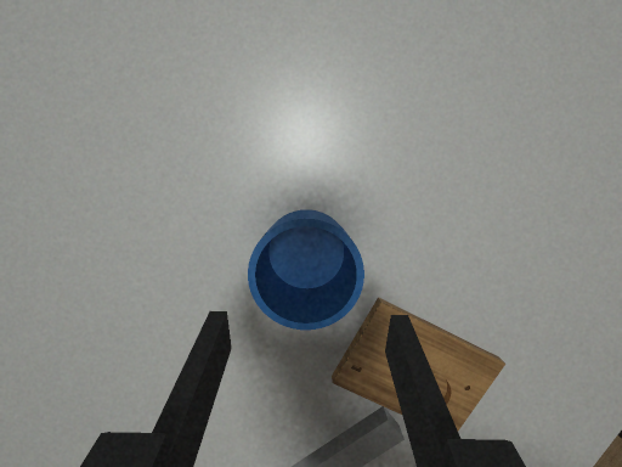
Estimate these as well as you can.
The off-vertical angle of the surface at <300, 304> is 1°.
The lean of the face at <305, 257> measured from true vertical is 90°.
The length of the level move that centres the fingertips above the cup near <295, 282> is 1.2 cm.
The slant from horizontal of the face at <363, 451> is 0°.
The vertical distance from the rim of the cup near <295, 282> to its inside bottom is 5.6 cm.
